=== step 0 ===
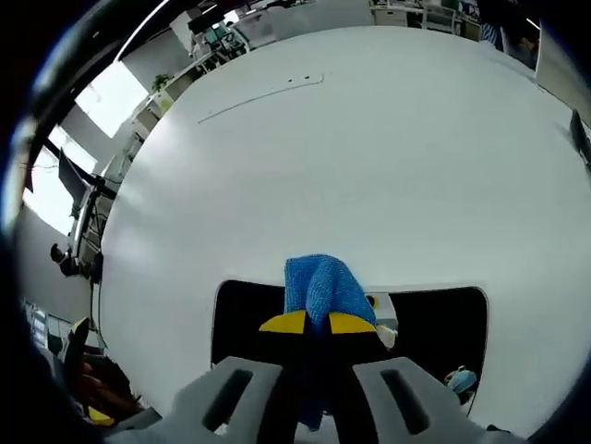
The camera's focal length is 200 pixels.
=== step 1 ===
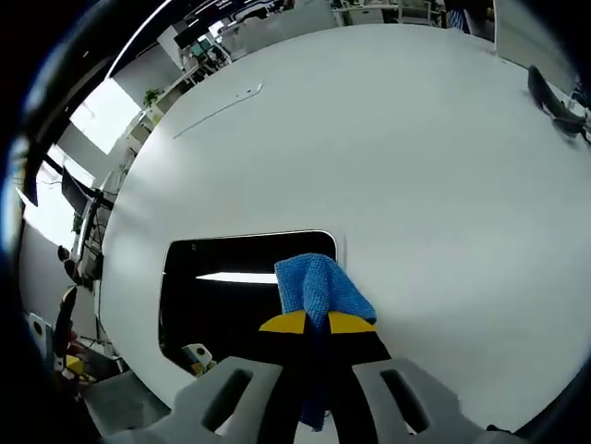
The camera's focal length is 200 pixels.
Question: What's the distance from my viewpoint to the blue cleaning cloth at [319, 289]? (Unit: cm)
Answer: 10.2 centimeters

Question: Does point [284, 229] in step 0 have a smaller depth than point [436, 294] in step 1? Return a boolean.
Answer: false

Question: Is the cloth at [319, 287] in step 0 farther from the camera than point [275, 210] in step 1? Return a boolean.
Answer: false

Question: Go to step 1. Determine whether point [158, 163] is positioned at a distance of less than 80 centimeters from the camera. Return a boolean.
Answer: true

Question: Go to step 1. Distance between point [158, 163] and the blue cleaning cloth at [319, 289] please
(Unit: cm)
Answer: 46.6 centimeters

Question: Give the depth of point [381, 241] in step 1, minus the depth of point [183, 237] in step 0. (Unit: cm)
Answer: -6.3 centimeters

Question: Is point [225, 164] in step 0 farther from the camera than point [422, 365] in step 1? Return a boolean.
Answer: true

